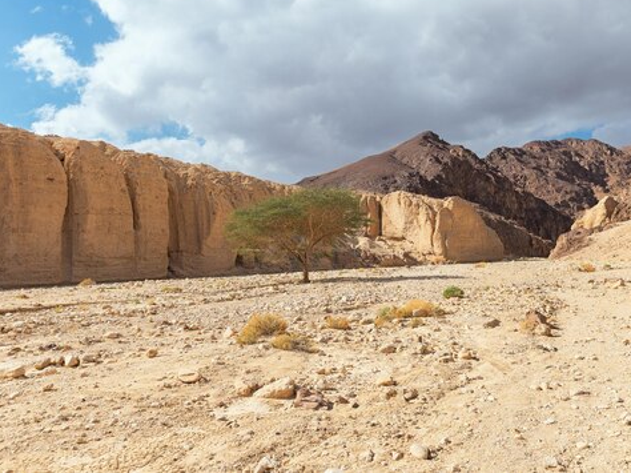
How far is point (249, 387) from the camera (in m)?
7.316
